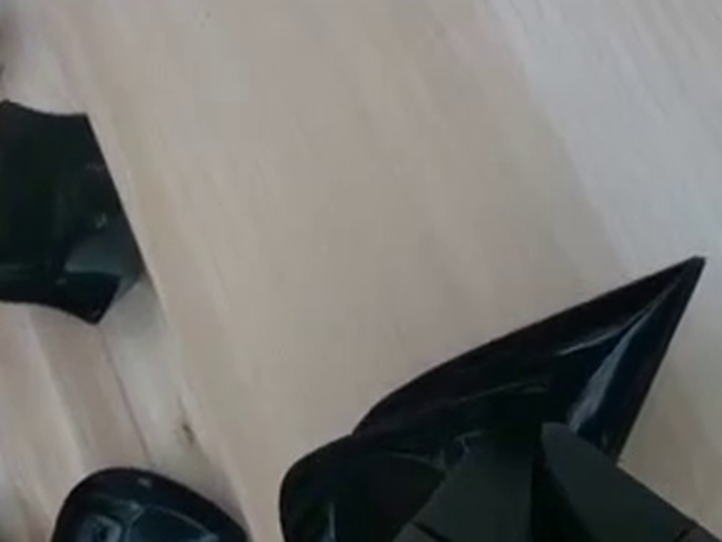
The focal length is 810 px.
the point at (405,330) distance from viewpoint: 18.5 centimetres
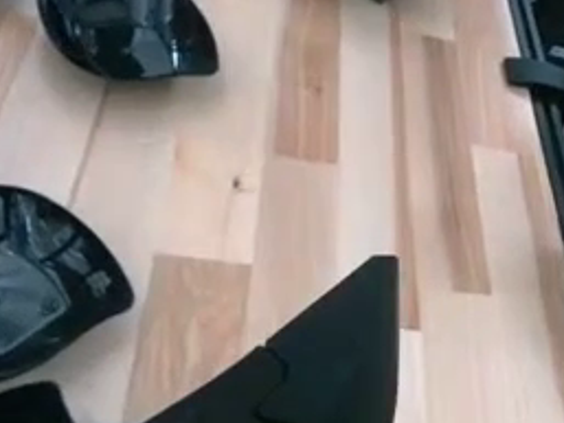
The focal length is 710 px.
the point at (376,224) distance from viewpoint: 39.7 centimetres
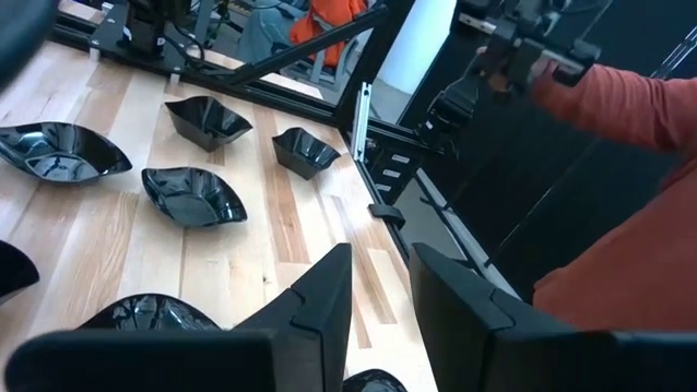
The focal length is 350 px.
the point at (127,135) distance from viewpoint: 42.3 centimetres
